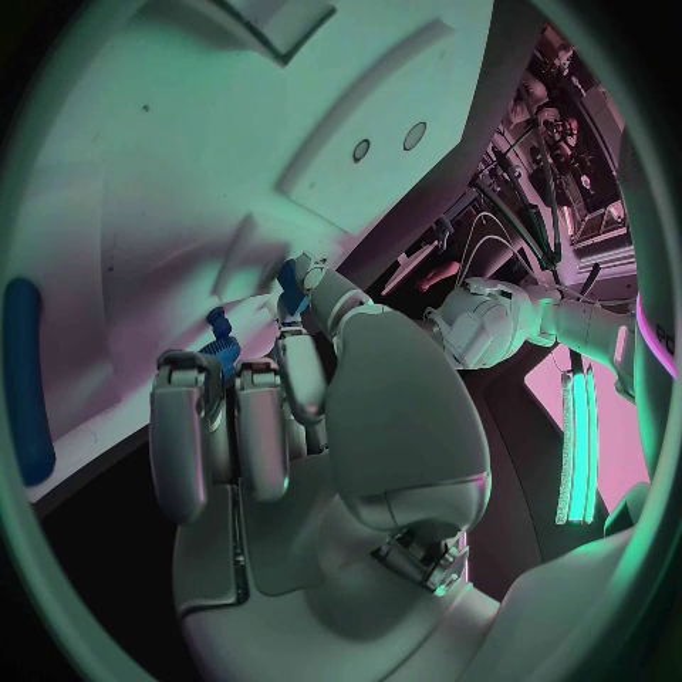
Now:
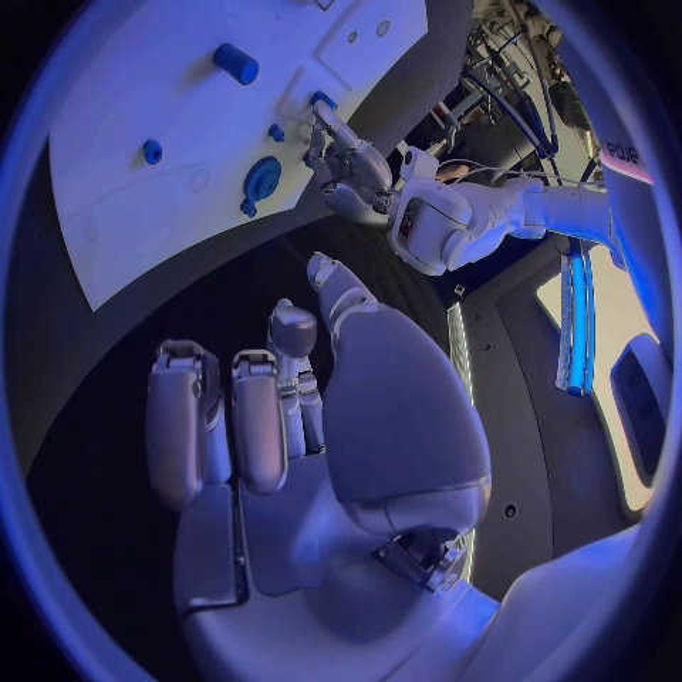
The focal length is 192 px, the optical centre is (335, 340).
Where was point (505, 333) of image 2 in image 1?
[493, 428]
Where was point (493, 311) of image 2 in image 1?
[481, 405]
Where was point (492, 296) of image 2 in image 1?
[479, 388]
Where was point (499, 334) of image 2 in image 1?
[487, 430]
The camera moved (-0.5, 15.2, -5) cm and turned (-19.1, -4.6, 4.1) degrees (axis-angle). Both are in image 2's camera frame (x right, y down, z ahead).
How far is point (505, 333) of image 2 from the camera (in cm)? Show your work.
Same point in image 1: (493, 428)
Lens distortion: too large to triangulate
Estimated depth ≈ 149.8 cm
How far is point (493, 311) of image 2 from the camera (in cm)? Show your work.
Same point in image 1: (481, 405)
Lens distortion: too large to triangulate
Estimated depth ≈ 179.6 cm
